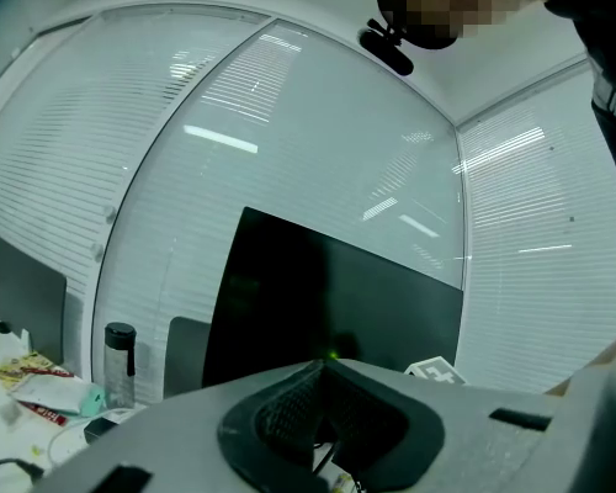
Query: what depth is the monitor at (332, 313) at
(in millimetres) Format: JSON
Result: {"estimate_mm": 289}
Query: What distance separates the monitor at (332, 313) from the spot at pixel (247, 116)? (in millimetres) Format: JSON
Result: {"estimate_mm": 613}
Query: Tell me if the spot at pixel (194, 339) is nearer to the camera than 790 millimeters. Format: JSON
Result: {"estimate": true}
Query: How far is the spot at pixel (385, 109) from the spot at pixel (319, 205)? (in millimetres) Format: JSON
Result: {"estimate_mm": 647}
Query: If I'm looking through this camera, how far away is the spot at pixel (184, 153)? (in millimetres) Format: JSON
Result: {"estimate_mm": 446}
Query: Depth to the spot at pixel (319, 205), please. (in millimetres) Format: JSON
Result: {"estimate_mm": 548}
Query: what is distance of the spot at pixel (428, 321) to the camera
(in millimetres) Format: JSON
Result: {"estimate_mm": 368}
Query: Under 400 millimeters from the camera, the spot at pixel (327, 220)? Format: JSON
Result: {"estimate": false}
